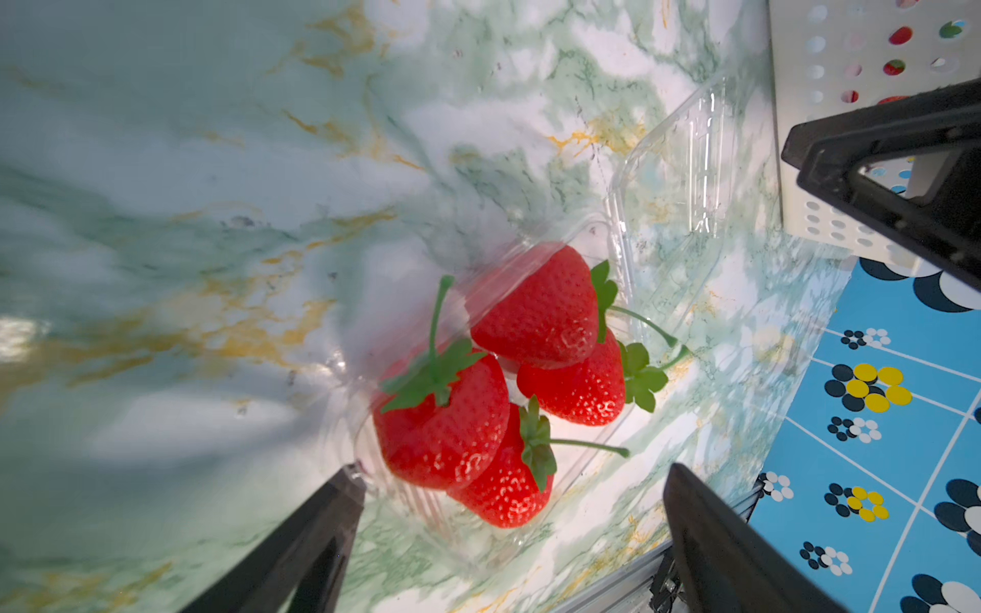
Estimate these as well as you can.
Prompt: Operator question: how far should I jog the arm left/right and up/down to center on the white perforated basket at pixel <833, 47>, in centimeters?
Response: Shift it 16.8 centimeters right and 11.2 centimeters up.

Prompt: How far sideways must you move the gripper to be aligned with the red strawberry at pixel <580, 392>, in centimeters?
Response: Around 2.8 centimeters right.

Prompt: what's the forward distance to the white perforated basket at pixel <833, 47> from the fingertips along the gripper's axis
In centimeters, please.
Response: About 14.7 centimeters along the axis.

Prompt: Distance the end effector must still advance to draw even with the red strawberry at pixel <580, 392>, in centimeters?
Response: Something like 3.6 centimeters.

